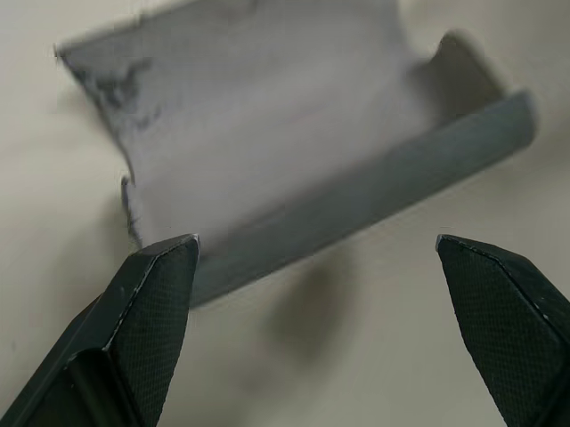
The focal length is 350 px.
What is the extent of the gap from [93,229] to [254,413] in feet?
0.323

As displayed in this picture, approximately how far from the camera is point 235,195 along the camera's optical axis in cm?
15.1

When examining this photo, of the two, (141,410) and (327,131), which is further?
(327,131)

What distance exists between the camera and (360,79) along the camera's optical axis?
0.169 m

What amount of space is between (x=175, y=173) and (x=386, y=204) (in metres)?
0.092

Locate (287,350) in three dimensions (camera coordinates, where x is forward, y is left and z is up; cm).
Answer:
(12.8, -0.1, -5.0)

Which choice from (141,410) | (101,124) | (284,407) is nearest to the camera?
(141,410)

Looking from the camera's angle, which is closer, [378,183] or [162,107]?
[378,183]

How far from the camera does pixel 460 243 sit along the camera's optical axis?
9.0 centimetres

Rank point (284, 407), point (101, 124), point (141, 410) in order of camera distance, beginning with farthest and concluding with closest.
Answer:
point (101, 124)
point (284, 407)
point (141, 410)

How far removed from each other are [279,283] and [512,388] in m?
0.083

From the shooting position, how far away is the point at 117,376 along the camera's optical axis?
2.23 inches

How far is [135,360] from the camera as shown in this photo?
62mm

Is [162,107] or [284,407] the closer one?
[284,407]

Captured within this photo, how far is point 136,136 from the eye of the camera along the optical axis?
0.535 feet

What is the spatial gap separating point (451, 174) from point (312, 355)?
84mm

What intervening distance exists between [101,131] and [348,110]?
0.117 m

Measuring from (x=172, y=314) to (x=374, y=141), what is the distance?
0.378ft

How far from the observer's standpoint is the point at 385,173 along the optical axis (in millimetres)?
123

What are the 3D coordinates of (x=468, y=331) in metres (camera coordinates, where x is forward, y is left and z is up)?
(0.086, -0.045, -0.029)

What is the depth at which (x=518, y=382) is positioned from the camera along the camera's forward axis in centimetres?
6.6

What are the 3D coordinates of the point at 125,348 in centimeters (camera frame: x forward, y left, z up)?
(5.9, 2.7, -2.3)

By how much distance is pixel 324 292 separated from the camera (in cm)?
13.4
